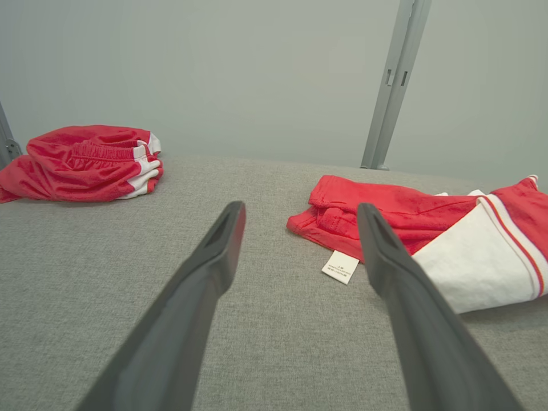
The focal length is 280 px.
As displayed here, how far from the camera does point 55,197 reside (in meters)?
0.318

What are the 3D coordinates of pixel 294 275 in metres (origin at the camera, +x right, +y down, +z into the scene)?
(0.020, 0.062, 0.250)

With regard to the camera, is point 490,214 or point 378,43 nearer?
point 490,214

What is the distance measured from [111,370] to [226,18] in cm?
71.0

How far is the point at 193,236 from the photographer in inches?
11.27

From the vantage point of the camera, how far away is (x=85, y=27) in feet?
2.045

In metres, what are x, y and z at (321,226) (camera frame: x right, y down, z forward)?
(0.050, 0.021, 0.282)

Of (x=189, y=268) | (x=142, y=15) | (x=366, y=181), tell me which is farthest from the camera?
(x=142, y=15)

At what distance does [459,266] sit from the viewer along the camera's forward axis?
20.3 cm

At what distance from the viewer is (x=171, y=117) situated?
2.394 feet

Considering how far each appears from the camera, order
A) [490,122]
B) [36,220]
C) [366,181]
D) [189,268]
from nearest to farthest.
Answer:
[189,268]
[36,220]
[366,181]
[490,122]

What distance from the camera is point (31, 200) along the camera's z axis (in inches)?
13.11

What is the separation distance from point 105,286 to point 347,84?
0.652m

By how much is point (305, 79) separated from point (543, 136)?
2.309 ft

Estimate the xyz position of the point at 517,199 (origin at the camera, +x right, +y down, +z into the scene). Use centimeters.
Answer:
(20.9, -0.5, 21.9)

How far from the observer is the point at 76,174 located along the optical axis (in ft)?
1.003

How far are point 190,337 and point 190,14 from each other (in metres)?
0.719

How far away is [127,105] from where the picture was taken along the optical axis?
71.8 centimetres

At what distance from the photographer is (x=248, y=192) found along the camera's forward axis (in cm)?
36.1

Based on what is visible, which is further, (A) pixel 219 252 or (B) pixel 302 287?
(B) pixel 302 287

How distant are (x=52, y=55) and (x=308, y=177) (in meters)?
0.698

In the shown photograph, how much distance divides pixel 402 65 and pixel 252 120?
0.398m

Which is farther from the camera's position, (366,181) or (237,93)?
(237,93)
